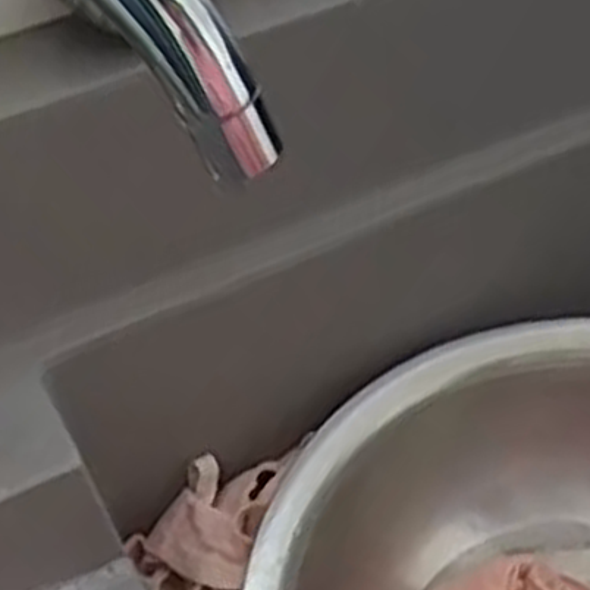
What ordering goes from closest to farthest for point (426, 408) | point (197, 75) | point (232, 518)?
point (197, 75) < point (232, 518) < point (426, 408)

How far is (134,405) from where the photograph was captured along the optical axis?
0.67 metres

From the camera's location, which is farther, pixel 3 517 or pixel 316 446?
pixel 316 446

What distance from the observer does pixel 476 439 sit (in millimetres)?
716

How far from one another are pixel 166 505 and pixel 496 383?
21.4 centimetres

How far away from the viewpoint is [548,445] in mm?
729

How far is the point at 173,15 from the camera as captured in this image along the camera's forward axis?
294mm

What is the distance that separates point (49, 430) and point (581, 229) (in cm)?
36.1

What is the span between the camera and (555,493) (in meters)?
0.73

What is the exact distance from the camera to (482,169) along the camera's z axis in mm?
715

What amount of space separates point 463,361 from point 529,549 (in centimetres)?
13.2

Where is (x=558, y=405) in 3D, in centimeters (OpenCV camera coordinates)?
(16.3, 6.9, 72.7)

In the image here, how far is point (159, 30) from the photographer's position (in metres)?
0.29

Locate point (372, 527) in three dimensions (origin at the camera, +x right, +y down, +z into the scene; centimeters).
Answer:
(4.5, 13.5, 67.4)

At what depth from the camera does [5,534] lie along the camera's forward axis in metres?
0.56

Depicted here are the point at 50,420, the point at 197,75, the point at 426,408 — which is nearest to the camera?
the point at 197,75

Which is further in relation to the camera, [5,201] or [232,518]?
[232,518]

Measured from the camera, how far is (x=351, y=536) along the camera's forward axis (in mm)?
662

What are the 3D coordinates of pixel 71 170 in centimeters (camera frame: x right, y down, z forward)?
(-11.0, -6.1, 56.4)

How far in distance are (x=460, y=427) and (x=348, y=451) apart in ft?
0.27

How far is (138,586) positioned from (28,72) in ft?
0.83

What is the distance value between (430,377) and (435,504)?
7.9cm

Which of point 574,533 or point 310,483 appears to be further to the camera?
point 574,533
